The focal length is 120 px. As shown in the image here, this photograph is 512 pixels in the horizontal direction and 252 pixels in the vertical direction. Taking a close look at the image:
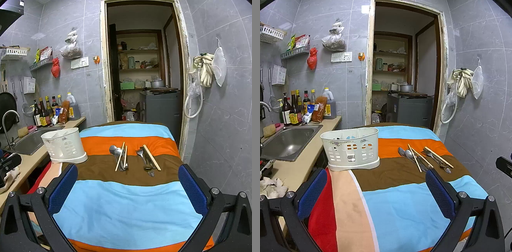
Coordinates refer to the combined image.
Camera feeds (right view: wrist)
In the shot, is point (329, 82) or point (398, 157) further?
point (329, 82)

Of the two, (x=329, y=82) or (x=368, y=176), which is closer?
(x=368, y=176)

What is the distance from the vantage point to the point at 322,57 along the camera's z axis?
76.4cm

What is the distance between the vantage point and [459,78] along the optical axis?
0.84 m

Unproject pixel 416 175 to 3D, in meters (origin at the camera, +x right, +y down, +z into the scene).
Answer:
(0.102, 0.158, 0.355)

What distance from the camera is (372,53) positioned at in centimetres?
85.2

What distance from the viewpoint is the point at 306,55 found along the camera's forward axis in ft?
2.37

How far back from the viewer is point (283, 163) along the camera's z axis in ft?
1.06

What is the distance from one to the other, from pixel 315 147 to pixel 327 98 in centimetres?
47.0

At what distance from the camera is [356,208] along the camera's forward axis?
0.759 feet

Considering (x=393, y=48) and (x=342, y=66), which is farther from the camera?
(x=393, y=48)

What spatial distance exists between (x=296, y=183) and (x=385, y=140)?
16.98 inches

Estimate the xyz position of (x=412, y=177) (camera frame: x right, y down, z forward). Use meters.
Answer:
(0.085, 0.160, 0.345)

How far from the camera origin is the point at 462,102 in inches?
36.14

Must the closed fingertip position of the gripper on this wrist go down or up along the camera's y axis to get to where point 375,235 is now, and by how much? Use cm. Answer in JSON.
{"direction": "down", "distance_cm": 17.8}

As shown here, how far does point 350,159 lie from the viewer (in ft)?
1.17

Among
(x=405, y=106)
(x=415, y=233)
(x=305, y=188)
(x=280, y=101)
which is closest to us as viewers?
(x=305, y=188)

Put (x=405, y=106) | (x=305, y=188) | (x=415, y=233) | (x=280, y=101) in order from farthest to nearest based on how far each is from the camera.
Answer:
(x=405, y=106) → (x=280, y=101) → (x=415, y=233) → (x=305, y=188)

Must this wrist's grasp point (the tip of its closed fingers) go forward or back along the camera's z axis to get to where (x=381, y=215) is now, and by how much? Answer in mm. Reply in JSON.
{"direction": "forward", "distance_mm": 91}

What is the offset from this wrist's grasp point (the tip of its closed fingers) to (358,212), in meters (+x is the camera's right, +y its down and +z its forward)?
(-0.051, 0.157, 0.091)

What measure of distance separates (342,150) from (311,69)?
813mm

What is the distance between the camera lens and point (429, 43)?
138.9cm

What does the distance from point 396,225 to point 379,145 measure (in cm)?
36.1

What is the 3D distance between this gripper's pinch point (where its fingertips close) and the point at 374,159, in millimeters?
274

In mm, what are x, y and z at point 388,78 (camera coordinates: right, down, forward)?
(55, -937, 2223)

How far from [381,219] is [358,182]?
13.9cm

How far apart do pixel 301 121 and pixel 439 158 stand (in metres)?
0.94
